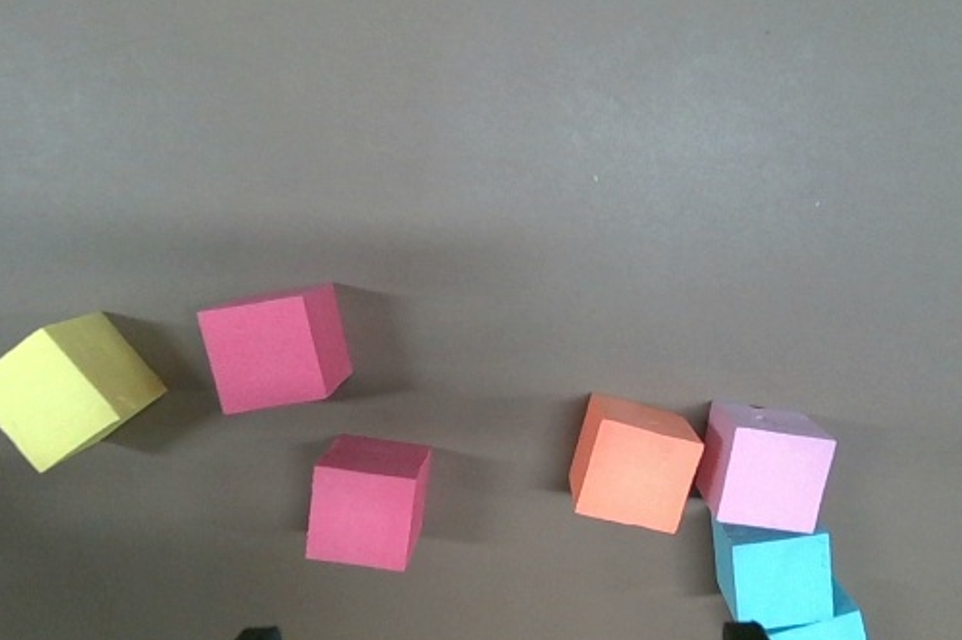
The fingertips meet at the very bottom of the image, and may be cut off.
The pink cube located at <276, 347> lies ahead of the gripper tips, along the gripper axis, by 9.9 inches.
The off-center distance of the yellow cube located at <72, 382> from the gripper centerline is 10.0 inches to the left.
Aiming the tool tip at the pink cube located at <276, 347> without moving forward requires 5.5 inches to the left and 1.5 inches up.
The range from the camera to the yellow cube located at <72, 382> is 16.2 inches.
